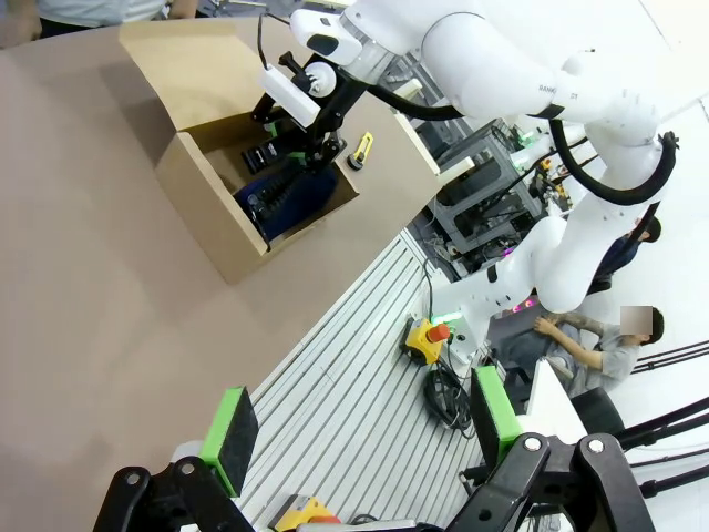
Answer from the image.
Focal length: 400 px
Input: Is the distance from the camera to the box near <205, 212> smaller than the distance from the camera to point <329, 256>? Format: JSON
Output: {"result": true}
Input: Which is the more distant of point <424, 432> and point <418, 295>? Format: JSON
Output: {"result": "point <418, 295>"}
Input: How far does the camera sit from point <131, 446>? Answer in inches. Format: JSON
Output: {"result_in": 13.2}
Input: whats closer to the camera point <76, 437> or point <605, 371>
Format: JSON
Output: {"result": "point <76, 437>"}
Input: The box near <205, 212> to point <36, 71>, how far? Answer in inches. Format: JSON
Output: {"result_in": 13.3}
